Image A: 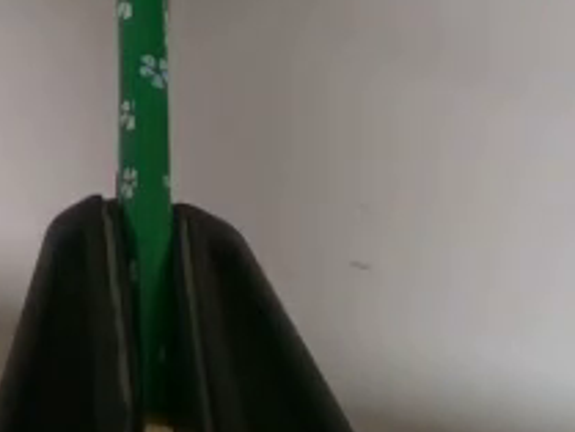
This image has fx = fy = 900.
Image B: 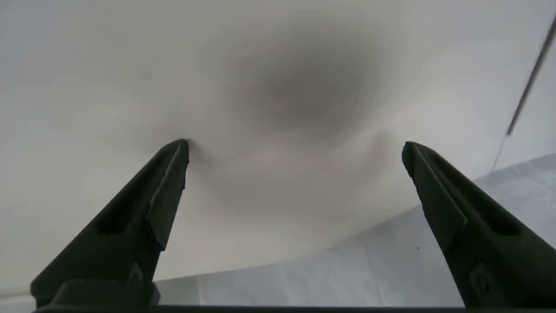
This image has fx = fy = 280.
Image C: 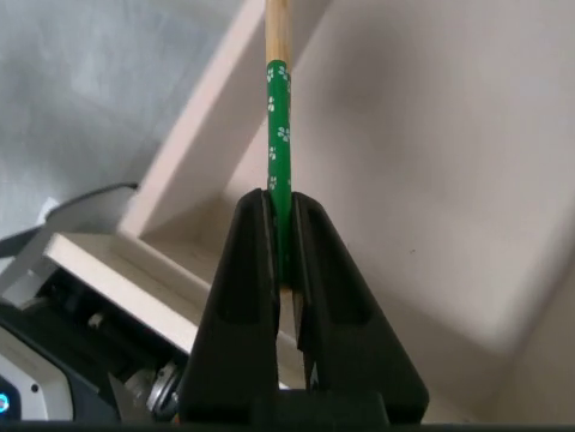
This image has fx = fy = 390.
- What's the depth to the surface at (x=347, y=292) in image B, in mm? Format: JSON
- {"result_mm": 671}
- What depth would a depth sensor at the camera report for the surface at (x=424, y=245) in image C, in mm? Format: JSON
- {"result_mm": 410}
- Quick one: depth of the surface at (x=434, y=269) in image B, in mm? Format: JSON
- {"result_mm": 583}
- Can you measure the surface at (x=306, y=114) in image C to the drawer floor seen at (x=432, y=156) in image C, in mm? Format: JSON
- {"result_mm": 131}
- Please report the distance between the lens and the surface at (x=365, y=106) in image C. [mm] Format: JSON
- {"result_mm": 411}
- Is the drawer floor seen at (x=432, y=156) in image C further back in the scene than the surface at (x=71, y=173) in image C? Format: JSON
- {"result": false}
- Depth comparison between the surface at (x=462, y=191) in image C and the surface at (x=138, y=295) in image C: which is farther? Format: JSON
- {"result": "surface at (x=462, y=191) in image C"}
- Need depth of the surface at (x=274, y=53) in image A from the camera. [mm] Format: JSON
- {"result_mm": 310}
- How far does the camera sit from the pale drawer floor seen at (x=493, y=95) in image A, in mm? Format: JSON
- {"result_mm": 324}
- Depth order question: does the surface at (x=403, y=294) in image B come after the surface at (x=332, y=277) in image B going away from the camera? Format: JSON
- {"result": false}
